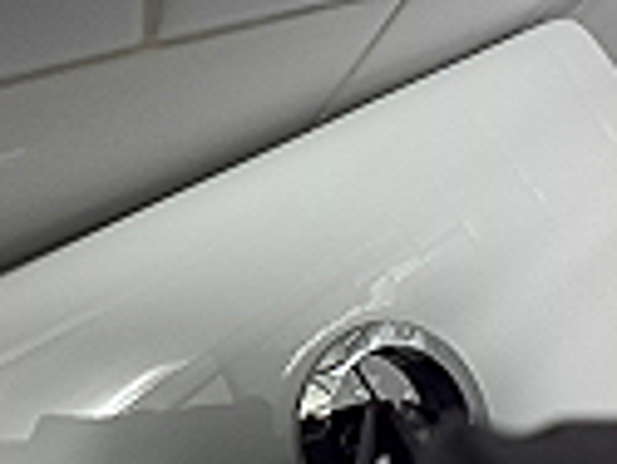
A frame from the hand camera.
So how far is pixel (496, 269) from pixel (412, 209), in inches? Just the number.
1.5
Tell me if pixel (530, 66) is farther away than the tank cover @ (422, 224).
yes
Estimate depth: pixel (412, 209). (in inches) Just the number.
6.1
